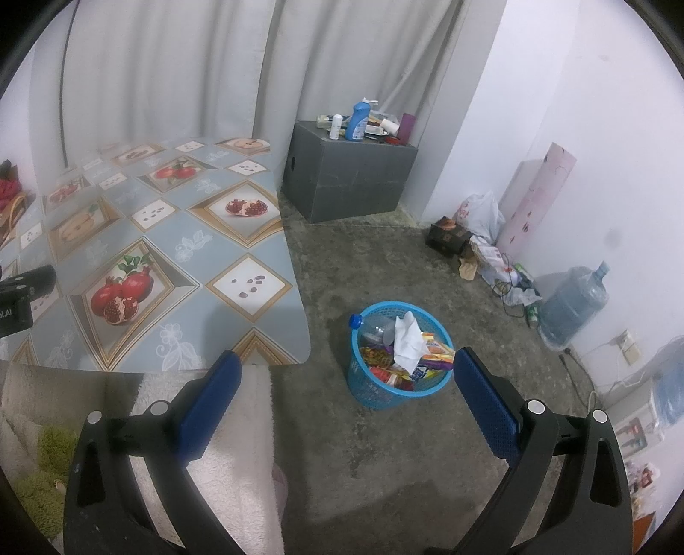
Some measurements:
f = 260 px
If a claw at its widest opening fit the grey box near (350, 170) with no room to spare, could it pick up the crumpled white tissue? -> Yes
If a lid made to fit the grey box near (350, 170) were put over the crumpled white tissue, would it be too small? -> No
